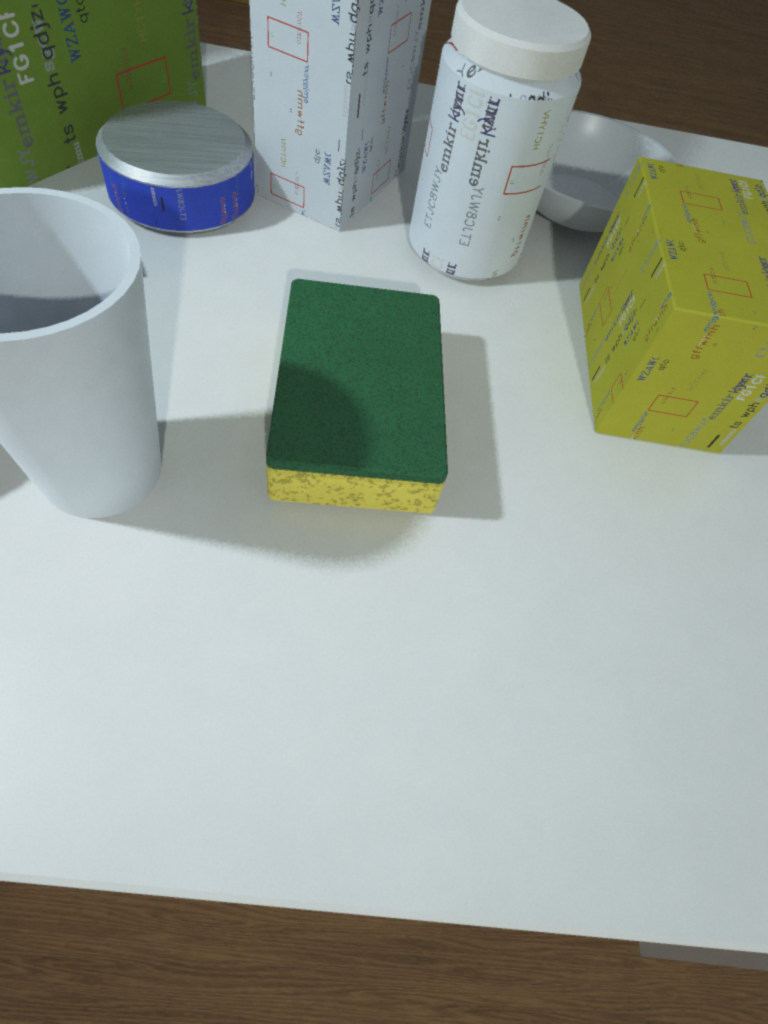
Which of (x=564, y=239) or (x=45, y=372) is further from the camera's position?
(x=564, y=239)

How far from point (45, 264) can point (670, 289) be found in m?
0.24

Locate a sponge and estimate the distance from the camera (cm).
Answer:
(359,400), 27.1 cm

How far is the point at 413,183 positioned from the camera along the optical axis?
42.1cm

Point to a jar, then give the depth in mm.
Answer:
[495,131], 297 mm

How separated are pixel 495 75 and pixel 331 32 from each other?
8.4cm

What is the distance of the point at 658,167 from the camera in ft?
1.03

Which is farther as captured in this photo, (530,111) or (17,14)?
(17,14)

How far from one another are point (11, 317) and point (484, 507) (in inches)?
7.89

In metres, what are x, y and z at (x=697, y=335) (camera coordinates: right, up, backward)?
(0.131, 0.074, -0.263)

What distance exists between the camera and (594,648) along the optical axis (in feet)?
0.84

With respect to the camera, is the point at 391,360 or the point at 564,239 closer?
the point at 391,360

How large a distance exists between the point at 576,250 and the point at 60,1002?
87.5 centimetres

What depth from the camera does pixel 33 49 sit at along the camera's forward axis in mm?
327

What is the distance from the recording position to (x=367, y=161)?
14.62 inches

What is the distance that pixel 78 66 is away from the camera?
1.151 ft

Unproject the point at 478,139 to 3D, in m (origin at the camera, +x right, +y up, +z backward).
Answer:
(0.045, 0.179, -0.302)

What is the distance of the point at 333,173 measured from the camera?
0.35 metres

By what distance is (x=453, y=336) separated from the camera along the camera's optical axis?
0.34 meters
